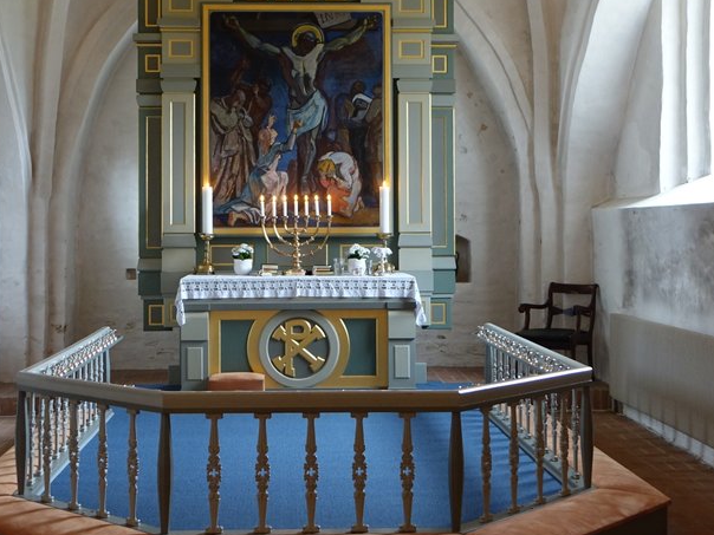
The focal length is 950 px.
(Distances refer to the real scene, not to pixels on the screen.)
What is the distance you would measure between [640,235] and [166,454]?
6148 millimetres

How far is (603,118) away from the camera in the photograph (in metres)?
10.3

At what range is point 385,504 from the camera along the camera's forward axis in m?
5.49

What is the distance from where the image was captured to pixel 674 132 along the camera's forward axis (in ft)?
29.9

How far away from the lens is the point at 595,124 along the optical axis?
1033 cm

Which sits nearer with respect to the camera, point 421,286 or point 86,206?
point 421,286

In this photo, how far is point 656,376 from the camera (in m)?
8.29

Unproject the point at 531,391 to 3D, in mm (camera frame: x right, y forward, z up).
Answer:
(901, 5020, -637)

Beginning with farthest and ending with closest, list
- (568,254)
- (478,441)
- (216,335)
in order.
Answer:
(568,254)
(216,335)
(478,441)

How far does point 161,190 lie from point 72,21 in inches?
97.5

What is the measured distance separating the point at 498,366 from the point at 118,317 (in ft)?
17.9

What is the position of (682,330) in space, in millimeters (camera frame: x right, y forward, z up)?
(2615, 7799, -494)

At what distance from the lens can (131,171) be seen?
38.2 ft

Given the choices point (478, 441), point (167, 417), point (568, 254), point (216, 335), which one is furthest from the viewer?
point (568, 254)

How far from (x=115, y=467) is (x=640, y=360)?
478 centimetres

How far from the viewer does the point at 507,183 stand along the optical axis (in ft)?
39.3

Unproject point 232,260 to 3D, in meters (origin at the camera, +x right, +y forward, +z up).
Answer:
(-1.30, 9.84, 0.08)

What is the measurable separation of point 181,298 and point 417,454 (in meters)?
2.83

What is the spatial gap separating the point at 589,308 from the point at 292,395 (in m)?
6.19

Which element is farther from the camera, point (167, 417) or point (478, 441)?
point (478, 441)

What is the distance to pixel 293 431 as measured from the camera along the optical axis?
24.6 ft

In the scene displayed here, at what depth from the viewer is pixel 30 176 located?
1007cm
